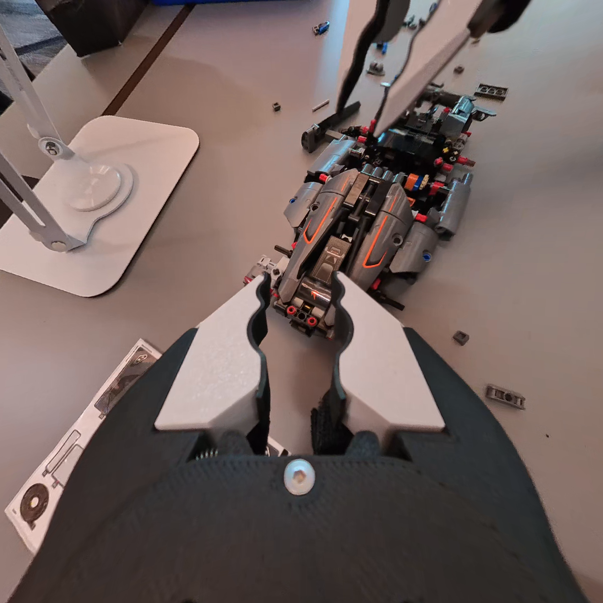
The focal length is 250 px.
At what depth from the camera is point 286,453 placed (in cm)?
18.4

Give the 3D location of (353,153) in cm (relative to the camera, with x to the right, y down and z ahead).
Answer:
(4.5, -12.7, 21.6)

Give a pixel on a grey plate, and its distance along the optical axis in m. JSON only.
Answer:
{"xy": [505, 396], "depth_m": 0.180}

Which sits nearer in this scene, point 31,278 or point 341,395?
point 341,395

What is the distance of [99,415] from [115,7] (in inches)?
22.17

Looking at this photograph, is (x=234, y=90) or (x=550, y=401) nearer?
(x=550, y=401)

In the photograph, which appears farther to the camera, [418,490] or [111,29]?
[111,29]

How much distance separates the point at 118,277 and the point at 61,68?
0.403 meters

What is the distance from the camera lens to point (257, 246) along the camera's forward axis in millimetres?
245

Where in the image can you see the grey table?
(209, 307)

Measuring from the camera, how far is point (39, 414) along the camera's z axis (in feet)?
0.687

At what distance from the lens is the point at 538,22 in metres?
0.315

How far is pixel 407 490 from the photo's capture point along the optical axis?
1.86 inches

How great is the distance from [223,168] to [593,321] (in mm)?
364

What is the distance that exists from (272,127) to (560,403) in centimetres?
37.2

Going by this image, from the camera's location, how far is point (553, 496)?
161 millimetres

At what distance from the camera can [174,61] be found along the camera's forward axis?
0.361m

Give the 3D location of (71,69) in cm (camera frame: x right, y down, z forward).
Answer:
(-34.4, -34.8, 37.9)

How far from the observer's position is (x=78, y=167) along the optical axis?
295mm

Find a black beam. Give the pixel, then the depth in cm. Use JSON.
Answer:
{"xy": [329, 125], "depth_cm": 28.0}
